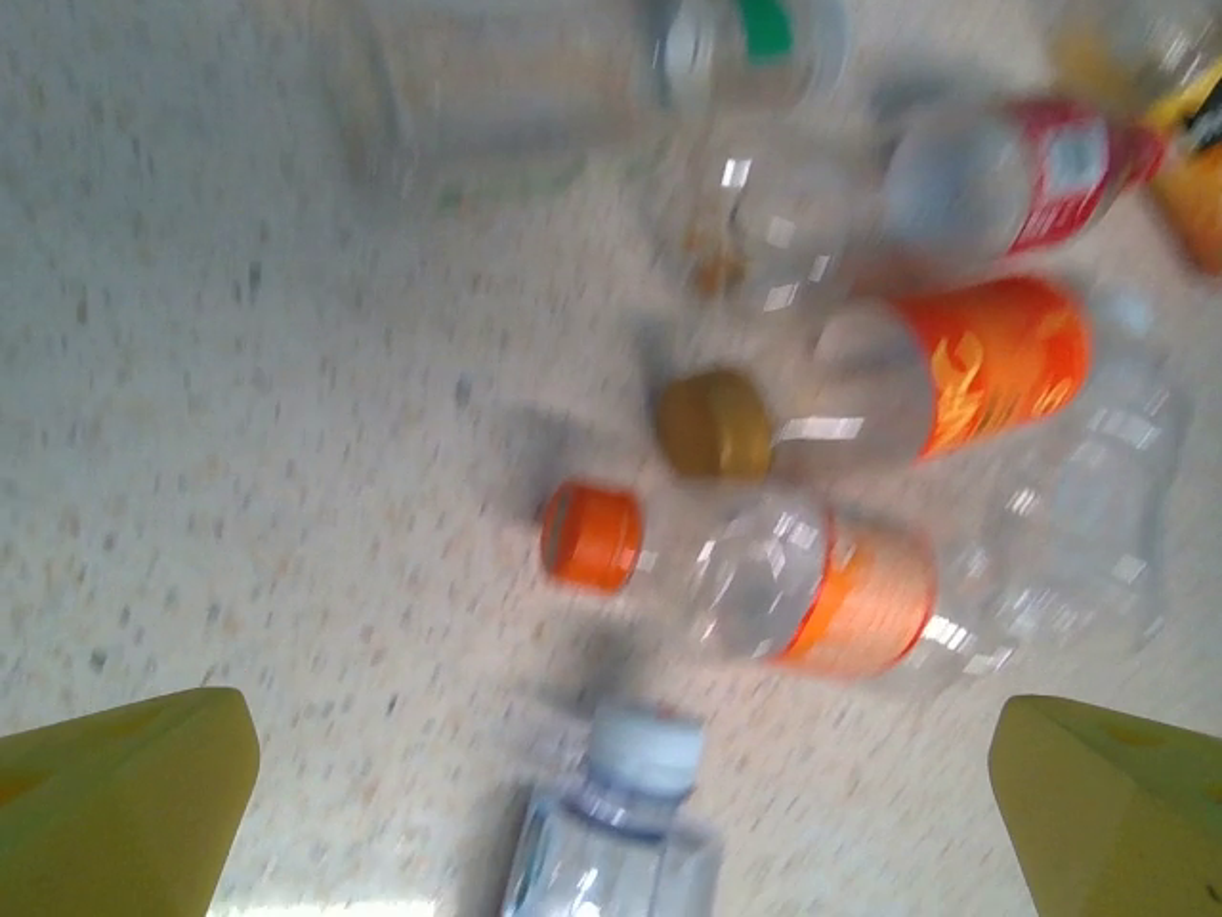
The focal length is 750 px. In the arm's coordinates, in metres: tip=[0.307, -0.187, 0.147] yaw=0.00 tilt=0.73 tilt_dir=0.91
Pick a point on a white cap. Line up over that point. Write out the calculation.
White cap: at (642, 746)
Going straight down, the gripper lands at: (398, 611)
Error right in the picture ≈ 0.058 m
Error up in the picture ≈ -0.036 m
Picture right, in the arm's axes = (cos(yaw), sin(yaw)) = (cos(0.00), sin(0.00)) = (1.000, 0.000)
Picture up, in the arm's axes = (-sin(yaw), cos(yaw)) = (0.000, 1.000)
Move = error right × picture right + error up × picture up = 0.058 × (1.000, 0.000) + (-0.036) × (0.000, 1.000) = (0.058, -0.036) m
Target = tip + move = (0.307, -0.187) + (0.058, -0.036) = (0.365, -0.223) m
Distance to move = √(0.058² + (-0.036)²) = 0.068 m
Lined up to begin with (within 0.02 m)? 0.068 ≥ 0.02, so no
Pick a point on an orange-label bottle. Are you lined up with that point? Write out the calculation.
Orange-label bottle: at (1007, 342)
Going straight down, the gripper lands at: (398, 611)
Error right in the picture ≈ 0.180 m
Error up in the picture ≈ 0.084 m
Picture right, in the arm's axes = (cos(yaw), sin(yaw)) = (cos(0.00), sin(0.00)) = (1.000, 0.000)
Picture up, in the arm's axes = (-sin(yaw), cos(yaw)) = (0.000, 1.000)
Move = error right × picture right + error up × picture up = 0.180 × (1.000, 0.000) + 0.084 × (0.000, 1.000) = (0.180, 0.084) m
Target = tip + move = (0.307, -0.187) + (0.180, 0.084) = (0.487, -0.103) m
Distance to move = √(0.180² + 0.084²) = 0.199 m
Lined up (within 0.02 m)? 0.199 ≥ 0.02, so no
